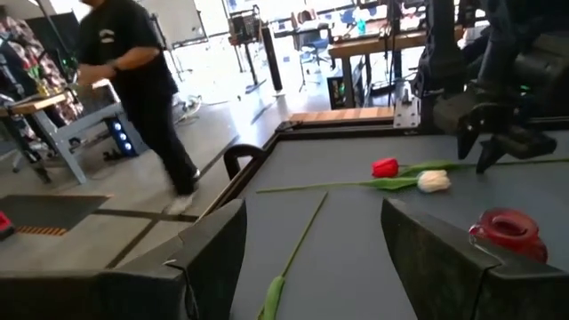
Q: Tell the distance of the fingers tips to the red vase @ (504, 226).
[A] 13 centimeters
[B] 19 centimeters
A: B
Q: How far does the TCP still need to travel forward to reach the level of the white tulip?
[A] 51 centimeters
[B] 31 centimeters
[C] 11 centimeters
[D] 19 centimeters
A: B
Q: Right or left: which way to slide the gripper toward the white tulip?
[A] left
[B] right
A: B
